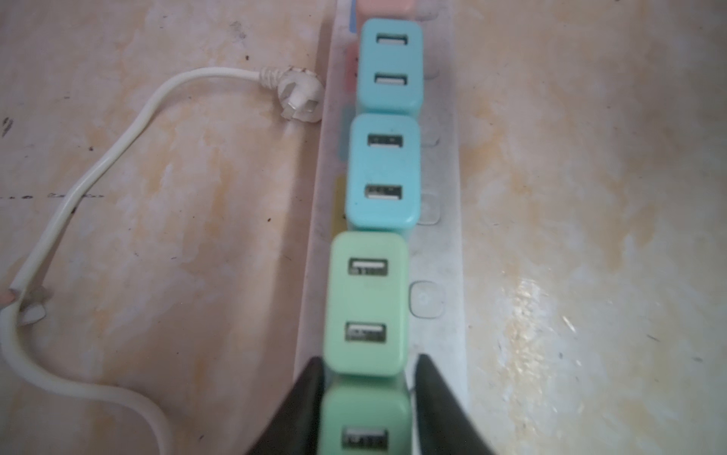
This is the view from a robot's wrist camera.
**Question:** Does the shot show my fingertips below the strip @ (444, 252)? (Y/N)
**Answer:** Y.

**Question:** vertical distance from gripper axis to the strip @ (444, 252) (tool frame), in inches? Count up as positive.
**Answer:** 0.8

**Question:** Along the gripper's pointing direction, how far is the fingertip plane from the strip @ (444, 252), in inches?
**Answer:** 1.8

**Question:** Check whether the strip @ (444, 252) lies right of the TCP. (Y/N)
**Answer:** Y.

